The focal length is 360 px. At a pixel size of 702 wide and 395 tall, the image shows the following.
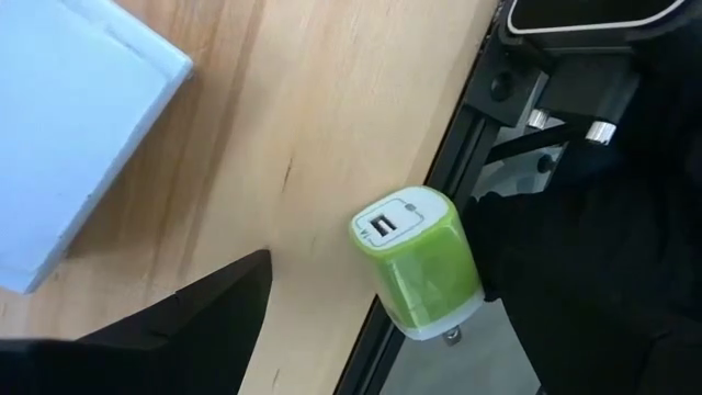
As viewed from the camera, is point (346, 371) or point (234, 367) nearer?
point (234, 367)

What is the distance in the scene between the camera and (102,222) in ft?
0.283

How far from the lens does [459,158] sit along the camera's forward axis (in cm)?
11.7

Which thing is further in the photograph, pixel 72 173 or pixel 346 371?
pixel 346 371

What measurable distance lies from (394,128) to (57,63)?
7.7 centimetres

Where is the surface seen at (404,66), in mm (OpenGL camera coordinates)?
(14, 38, -100)

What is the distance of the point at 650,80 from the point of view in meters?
0.082

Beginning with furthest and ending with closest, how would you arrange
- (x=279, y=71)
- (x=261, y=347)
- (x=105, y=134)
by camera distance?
(x=261, y=347), (x=279, y=71), (x=105, y=134)

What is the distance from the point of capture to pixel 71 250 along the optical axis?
86mm

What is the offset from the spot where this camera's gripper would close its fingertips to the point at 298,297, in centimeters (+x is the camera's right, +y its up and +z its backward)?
(-2.8, -1.2, -0.3)

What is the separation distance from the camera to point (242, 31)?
0.274 ft

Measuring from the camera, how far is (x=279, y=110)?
0.302ft

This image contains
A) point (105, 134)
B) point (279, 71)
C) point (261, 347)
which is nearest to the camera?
point (105, 134)

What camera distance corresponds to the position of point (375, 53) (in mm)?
96

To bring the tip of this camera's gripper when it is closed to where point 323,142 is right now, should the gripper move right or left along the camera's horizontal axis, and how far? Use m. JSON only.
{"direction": "left", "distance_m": 0.019}

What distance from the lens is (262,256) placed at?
10.1 centimetres

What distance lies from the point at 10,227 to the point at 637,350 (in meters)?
0.116

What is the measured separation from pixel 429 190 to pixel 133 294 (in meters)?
0.087

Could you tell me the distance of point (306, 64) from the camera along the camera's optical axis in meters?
0.091

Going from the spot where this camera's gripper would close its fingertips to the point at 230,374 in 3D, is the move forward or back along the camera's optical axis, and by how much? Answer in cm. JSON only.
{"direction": "back", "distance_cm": 3.0}

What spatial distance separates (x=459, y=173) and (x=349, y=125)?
0.042m

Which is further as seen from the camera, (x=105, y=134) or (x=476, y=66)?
(x=476, y=66)

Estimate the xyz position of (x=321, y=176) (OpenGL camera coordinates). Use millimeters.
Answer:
(-9, 7, -102)

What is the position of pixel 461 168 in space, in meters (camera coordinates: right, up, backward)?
(0.036, 0.011, -0.118)

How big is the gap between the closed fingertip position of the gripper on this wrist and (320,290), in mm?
24

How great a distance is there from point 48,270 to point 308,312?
6.9 centimetres

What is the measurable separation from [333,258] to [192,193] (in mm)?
46
